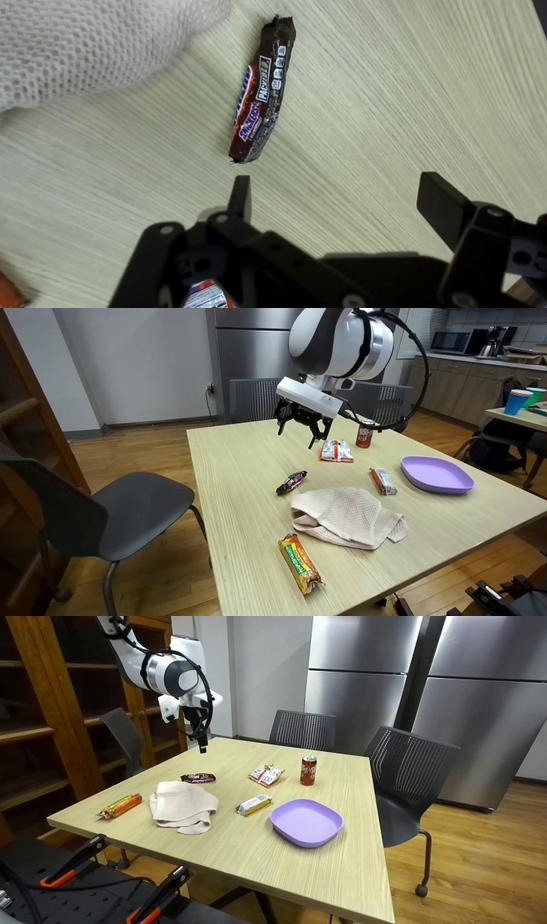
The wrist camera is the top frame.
[request] For the log: distance between pixel (385, 68) and pixel (348, 98) in cm? Number only.
[reply] 4.6
[request] Need depth of pixel (90, 169) from the camera. (Unit: cm) Number only.
[reply] 25.9
[request] Distance of the cream waffle-weave cloth at (86, 47) from the lens in cm? Number only.
[reply] 18.2
[request] Which one is closer to the lens, pixel (368, 100) or pixel (197, 41), in this image?
[reply] pixel (197, 41)
[request] Can you measure pixel (488, 76) to the cream waffle-weave cloth at (86, 47) in cm? Number only.
[reply] 38.2
[request] Compute the depth of pixel (385, 68) in camera coordinates. (Unit: cm) Number only.
[reply] 30.4
